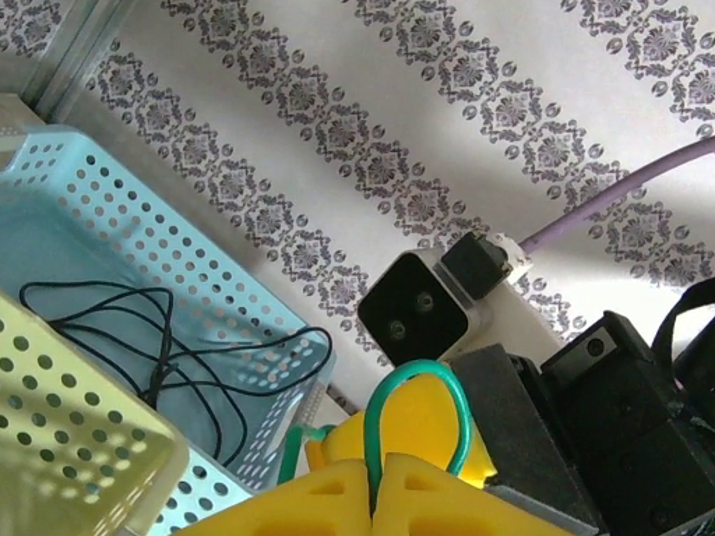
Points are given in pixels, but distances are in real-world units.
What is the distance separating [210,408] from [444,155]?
345 mm

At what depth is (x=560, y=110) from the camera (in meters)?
0.549

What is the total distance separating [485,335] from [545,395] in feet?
0.149

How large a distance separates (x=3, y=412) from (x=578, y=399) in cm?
28.4

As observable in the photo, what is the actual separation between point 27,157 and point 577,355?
416mm

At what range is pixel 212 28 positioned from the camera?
24.20 inches

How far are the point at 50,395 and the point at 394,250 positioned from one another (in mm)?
399

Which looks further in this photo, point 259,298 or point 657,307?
point 657,307

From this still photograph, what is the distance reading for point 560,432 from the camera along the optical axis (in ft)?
0.542

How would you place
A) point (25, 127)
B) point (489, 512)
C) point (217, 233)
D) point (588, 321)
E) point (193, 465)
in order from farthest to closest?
point (217, 233) > point (588, 321) > point (25, 127) > point (193, 465) > point (489, 512)

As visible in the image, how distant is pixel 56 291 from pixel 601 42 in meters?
0.532

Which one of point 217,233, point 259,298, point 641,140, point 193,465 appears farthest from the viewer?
point 217,233

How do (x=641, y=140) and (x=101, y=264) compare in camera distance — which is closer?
(x=101, y=264)

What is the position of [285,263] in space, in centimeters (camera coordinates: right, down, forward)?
(-8.4, -0.5, 64.9)

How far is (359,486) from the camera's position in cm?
7.8

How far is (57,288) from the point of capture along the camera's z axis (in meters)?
0.422

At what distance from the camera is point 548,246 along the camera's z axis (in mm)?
576

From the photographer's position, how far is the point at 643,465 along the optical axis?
147 millimetres

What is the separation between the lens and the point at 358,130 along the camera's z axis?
1.969ft

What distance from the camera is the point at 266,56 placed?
60.7 centimetres

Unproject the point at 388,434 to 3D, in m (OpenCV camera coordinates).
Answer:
(0.008, 0.040, 0.130)

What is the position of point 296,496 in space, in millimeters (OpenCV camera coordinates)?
(-8, 32, 75)

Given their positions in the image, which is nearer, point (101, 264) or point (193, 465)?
point (193, 465)
